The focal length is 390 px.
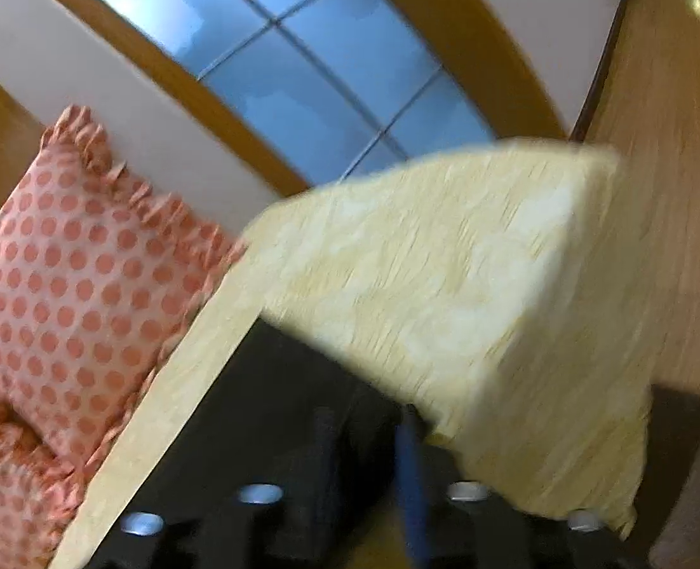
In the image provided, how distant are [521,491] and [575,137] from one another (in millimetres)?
1722

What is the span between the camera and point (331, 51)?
113.5cm

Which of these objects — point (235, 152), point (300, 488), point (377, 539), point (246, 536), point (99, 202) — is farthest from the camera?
point (235, 152)

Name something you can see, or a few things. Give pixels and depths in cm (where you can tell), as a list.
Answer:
- polka-dot pillows (67, 313): 42.0 cm
- window (288, 53)
- bedspread (428, 261): 18.8 cm

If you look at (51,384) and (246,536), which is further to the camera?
(51,384)

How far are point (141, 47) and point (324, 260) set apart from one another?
670 millimetres

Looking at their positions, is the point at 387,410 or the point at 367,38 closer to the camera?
the point at 387,410

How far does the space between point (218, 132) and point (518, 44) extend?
1.189 m

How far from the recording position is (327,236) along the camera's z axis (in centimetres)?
30.8

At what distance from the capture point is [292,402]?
6.54 inches

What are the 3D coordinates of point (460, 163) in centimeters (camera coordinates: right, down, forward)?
(6.8, -7.6, 23.1)

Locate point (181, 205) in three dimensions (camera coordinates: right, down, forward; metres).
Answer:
(-0.252, -0.122, 0.545)

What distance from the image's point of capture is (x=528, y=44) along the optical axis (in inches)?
48.04

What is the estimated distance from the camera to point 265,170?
2.411ft

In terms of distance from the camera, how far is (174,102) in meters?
0.633

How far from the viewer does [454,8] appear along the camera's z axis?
111.9cm

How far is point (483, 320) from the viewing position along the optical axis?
139 millimetres

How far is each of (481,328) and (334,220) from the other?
0.205 m
